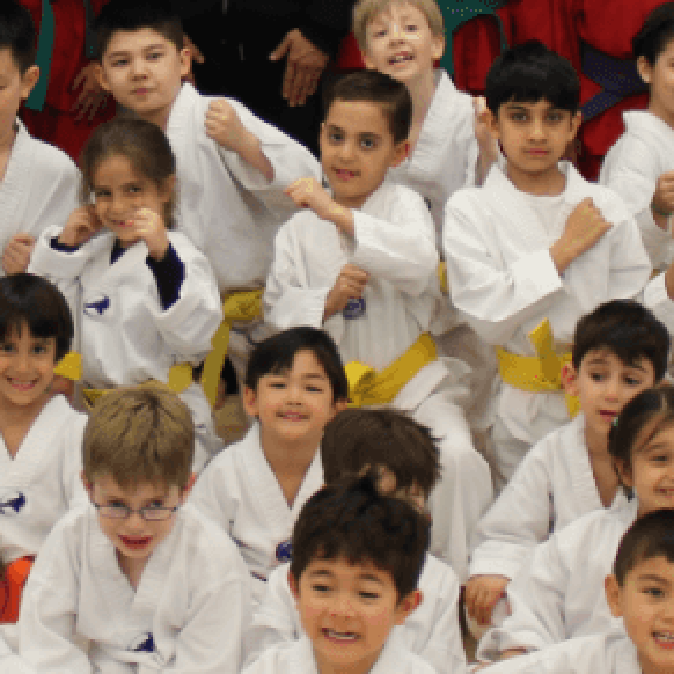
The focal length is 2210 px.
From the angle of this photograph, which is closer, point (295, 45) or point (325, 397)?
point (325, 397)

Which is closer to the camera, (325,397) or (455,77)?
(325,397)

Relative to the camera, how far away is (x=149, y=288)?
18.0 feet

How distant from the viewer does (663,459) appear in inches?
191

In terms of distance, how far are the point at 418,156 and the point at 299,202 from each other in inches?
20.9

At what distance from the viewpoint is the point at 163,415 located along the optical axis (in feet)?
15.8

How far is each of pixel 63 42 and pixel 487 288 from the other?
5.69ft

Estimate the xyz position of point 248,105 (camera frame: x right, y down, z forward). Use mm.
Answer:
(-249, -654, 6217)

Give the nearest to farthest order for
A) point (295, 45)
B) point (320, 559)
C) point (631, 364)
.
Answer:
point (320, 559), point (631, 364), point (295, 45)

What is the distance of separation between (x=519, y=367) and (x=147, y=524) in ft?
3.71

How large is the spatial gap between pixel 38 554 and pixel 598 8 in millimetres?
2519

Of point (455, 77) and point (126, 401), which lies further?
point (455, 77)

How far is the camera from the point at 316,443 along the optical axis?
5089 millimetres

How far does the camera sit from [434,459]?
16.1ft

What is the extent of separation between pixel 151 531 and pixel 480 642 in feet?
2.71

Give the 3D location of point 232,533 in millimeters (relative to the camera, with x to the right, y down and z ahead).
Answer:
(-242, 457, 5129)

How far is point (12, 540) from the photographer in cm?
522

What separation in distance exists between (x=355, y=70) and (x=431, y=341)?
31.5 inches

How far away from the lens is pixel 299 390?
5023 mm

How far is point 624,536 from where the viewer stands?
454cm

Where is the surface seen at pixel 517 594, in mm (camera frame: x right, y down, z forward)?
(409, 583, 5029)

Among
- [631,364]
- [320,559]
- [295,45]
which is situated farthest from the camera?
[295,45]

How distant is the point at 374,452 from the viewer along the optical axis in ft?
16.0
